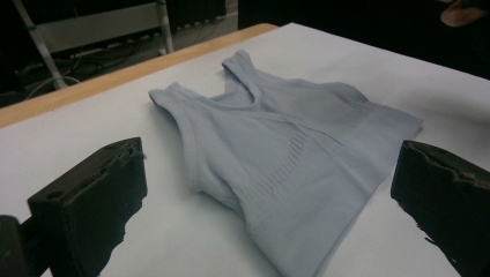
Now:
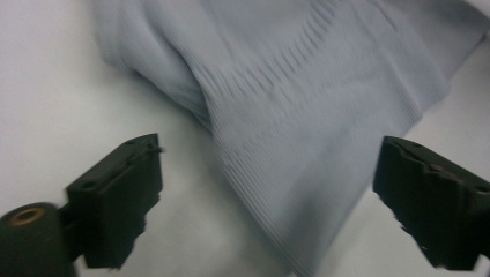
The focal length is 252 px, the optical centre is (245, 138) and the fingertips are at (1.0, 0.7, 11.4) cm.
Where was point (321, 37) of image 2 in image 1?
[298, 158]
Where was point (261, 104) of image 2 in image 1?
[268, 200]
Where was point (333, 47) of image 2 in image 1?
[305, 163]
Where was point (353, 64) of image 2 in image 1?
[318, 169]
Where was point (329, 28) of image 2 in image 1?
[302, 152]
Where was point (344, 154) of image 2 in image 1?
[320, 221]
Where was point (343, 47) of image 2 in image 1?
[311, 161]
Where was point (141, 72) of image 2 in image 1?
[207, 192]
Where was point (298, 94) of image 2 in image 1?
[287, 192]
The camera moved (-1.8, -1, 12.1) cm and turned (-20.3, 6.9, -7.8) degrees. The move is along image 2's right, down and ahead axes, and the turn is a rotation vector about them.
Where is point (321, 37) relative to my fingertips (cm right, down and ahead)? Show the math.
Match in image 1: (298, 158)
Lens distortion: small
Corrected for the turn = (298, 158) rotated by (20.3, -6.9, 7.8) degrees = (271, 73)
Parallax in x = 271 − 321 = -50 px
Pixels from centre = 271 − 245 = 26 px
Depth = (focal length × move right − pixels from centre × move ahead) ÷ parallax = (252 × (-1.8) − 26 × 12.1) ÷ (-50) = (-453.6 − 314.6) ÷ (-50) = -768.2 ÷ (-50) = 15.4 cm
Right of the camera = (x − centre x) × depth ÷ focal length = (321 − 245) × 15.4 ÷ 252 = 4.6 cm
Down from the camera = (y − centre y) × depth ÷ focal length = (37 − 138) × 15.4 ÷ 252 = -6.2 cm
From the fingertips = (right, down, depth) − fingertips = (4.6, -6.2, 15.4) − (1.0, 0.7, 11.4) = (3.6, -6.9, 4.0) cm
Between the fingers? no
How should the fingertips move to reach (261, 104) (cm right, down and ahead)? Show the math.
Match in image 1: (268, 200)
Lens distortion: small
Corrected for the turn = (268, 200) rotated by (20.3, -6.9, 7.8) degrees = (235, 110)
Parallax in x = 235 − 261 = -26 px
Pixels from centre = 235 − 245 = -10 px
Depth = (focal length × move right − pixels from centre × move ahead) ÷ parallax = (252 × (-1.8) − (-10) × 12.1) ÷ (-26) = (-453.6 − (-121)) ÷ (-26) = -332.6 ÷ (-26) = 12.8 cm
Right of the camera = (x − centre x) × depth ÷ focal length = (261 − 245) × 12.8 ÷ 252 = 0.8 cm
Down from the camera = (y − centre y) × depth ÷ focal length = (104 − 138) × 12.8 ÷ 252 = -1.7 cm
From the fingertips = (right, down, depth) − fingertips = (0.8, -1.7, 12.8) − (1.0, 0.7, 11.4) = (-0.2, -2.4, 1.4) cm
Between the fingers? no
